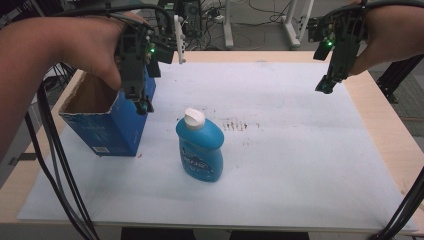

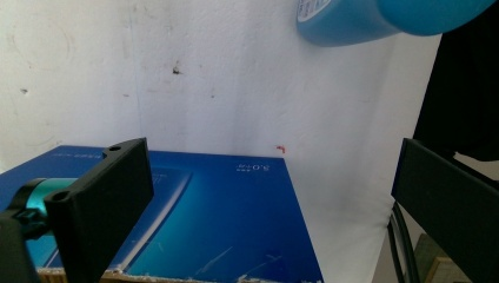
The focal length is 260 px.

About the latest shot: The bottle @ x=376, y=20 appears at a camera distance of 10.6 cm.
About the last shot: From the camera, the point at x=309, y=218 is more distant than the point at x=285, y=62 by 6.4 cm.
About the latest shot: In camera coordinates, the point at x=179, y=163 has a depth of 25.4 cm.
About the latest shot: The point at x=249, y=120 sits 27.2 cm from the camera.
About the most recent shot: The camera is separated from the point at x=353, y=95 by 26.6 cm.
